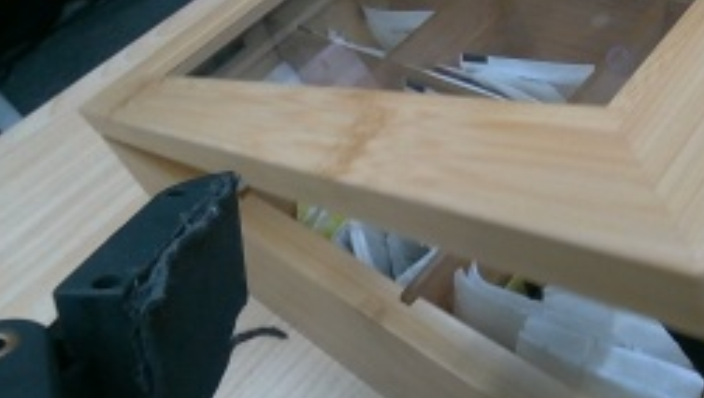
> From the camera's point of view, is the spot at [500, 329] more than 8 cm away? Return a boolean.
true
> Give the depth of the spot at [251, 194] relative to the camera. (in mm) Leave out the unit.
194
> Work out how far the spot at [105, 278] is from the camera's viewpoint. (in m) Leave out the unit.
0.066
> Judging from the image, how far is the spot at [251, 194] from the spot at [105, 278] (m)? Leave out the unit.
0.128
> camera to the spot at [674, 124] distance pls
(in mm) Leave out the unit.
71
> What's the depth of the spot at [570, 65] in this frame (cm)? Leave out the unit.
21.0
